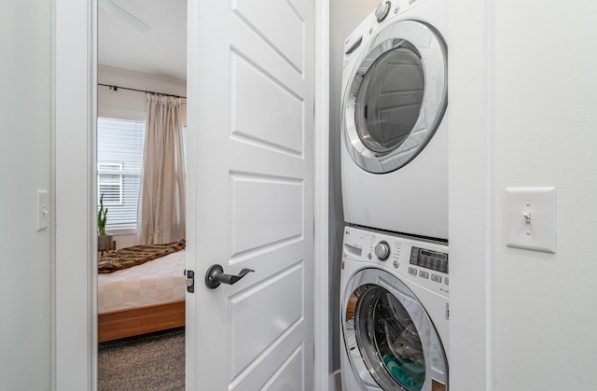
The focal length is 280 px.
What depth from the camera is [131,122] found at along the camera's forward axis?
13.0 ft

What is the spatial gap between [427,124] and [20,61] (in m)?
1.09

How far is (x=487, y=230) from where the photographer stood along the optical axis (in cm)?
58

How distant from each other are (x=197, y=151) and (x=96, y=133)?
354mm

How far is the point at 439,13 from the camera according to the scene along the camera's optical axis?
873 mm

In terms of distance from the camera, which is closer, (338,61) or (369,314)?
(369,314)

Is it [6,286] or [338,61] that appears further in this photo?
[338,61]

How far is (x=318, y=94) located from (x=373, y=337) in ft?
3.83

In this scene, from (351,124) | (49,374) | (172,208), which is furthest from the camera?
(172,208)

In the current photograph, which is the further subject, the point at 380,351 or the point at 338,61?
the point at 338,61

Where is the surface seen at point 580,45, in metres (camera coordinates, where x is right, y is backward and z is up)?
(0.48, -0.48, 0.26)

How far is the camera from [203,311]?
812mm

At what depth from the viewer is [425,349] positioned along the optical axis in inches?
34.4

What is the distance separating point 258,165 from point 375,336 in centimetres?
86

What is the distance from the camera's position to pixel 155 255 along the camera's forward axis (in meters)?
2.74

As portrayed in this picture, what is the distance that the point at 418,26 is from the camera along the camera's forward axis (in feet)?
3.06

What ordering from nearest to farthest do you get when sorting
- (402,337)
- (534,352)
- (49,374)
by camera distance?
1. (534,352)
2. (49,374)
3. (402,337)

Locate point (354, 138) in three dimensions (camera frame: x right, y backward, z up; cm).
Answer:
(25, -123, 25)

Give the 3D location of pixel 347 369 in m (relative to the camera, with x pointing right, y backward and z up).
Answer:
(0.21, -1.22, -0.76)

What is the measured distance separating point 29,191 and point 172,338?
1987 mm

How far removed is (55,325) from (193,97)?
0.75 m

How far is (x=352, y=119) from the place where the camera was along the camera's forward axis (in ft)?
4.13

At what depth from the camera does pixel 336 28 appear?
1.59m
